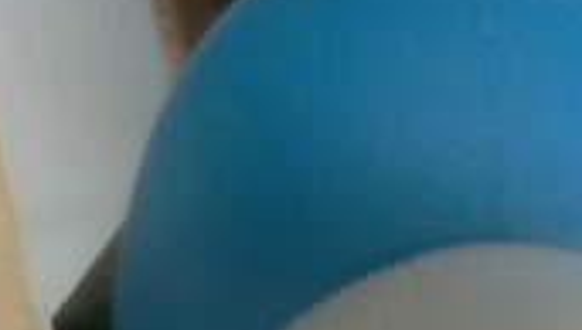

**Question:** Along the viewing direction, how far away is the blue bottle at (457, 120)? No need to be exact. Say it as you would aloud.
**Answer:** eight centimetres

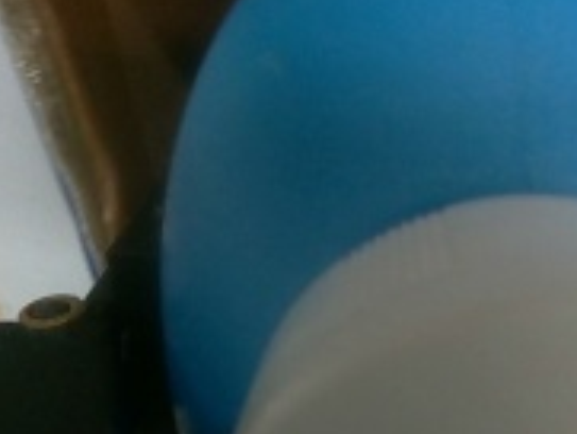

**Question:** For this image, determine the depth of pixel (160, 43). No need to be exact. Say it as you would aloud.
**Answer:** fourteen centimetres

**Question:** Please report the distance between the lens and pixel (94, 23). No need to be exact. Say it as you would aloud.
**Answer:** eleven centimetres

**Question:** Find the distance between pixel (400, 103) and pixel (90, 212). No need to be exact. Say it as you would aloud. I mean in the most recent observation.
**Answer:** five centimetres

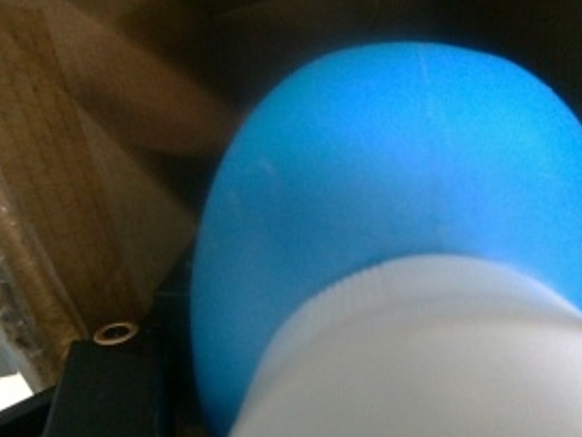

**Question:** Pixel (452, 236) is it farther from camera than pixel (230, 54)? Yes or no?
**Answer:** no

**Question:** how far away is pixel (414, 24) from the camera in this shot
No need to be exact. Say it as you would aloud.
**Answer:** nineteen centimetres

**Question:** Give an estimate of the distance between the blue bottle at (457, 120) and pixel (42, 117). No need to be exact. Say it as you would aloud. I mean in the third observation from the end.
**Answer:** thirty-one centimetres

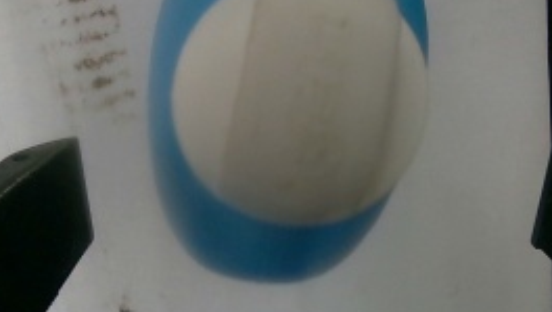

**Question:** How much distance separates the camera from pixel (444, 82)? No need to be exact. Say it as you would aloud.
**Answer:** twenty-five centimetres

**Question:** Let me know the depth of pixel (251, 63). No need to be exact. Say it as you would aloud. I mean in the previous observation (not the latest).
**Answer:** twenty centimetres

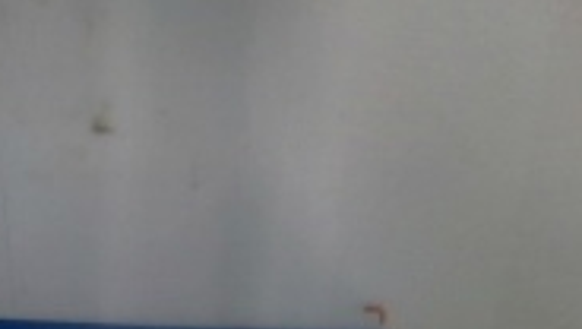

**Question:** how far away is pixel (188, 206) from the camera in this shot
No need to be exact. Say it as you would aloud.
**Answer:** twenty-seven centimetres

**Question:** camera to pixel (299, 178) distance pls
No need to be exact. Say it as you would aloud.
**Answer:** twenty-seven centimetres

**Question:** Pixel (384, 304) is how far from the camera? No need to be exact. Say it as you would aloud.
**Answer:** twenty-nine centimetres

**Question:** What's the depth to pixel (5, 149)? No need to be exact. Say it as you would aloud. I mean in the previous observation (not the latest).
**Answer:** twenty-four centimetres

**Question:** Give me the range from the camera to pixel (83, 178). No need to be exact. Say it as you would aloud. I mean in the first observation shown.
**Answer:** thirty-seven centimetres

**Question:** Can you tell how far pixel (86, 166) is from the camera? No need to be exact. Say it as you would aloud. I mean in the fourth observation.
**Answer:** twenty-five centimetres

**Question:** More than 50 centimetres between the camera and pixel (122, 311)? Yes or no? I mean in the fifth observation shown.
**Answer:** no

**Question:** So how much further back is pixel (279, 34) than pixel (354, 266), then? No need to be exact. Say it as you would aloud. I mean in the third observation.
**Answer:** twelve centimetres

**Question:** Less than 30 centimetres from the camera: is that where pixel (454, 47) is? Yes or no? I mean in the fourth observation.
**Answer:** yes

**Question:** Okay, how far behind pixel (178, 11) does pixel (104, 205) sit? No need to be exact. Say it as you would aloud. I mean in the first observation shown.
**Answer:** eighteen centimetres

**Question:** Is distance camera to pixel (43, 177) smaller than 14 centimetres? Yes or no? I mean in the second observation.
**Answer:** no

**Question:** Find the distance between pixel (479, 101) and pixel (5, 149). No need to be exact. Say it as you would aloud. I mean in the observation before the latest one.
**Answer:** twenty-six centimetres

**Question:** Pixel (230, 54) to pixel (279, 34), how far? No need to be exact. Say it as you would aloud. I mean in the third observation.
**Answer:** two centimetres

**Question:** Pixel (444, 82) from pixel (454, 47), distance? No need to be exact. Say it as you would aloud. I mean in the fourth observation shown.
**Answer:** two centimetres

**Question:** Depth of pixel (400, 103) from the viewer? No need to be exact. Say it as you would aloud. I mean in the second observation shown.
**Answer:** eight centimetres

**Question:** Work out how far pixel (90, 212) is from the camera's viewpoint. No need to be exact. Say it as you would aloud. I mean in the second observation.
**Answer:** ten centimetres

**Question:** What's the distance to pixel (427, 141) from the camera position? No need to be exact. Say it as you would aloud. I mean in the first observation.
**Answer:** eight centimetres

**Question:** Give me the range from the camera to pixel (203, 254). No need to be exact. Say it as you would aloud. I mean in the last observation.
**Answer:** twenty-eight centimetres

